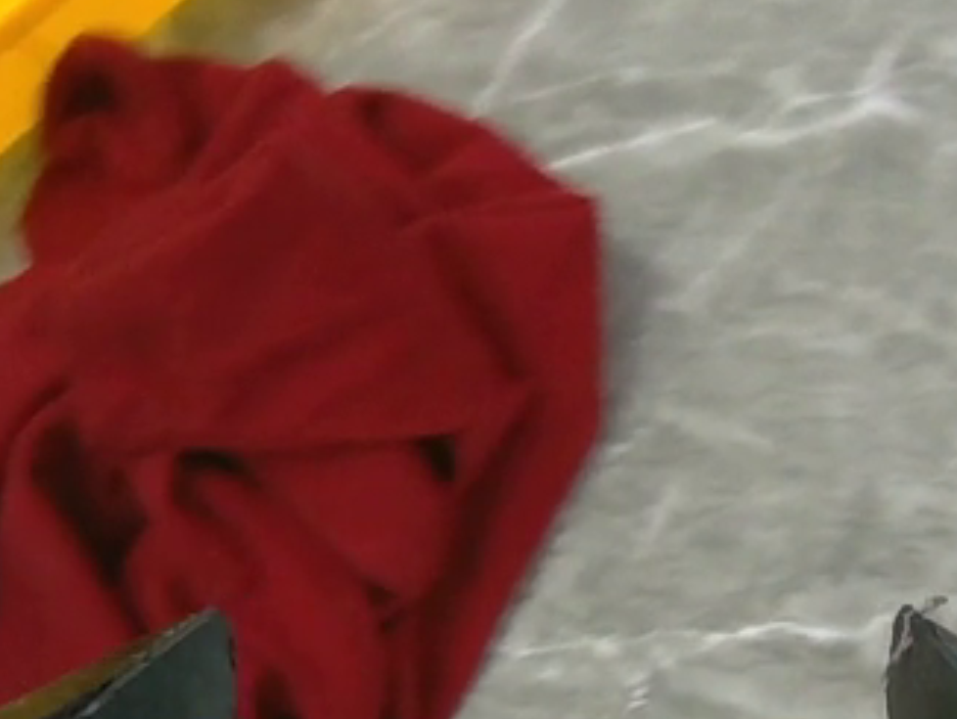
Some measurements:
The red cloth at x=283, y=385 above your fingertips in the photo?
yes
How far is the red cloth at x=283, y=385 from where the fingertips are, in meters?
0.190 metres
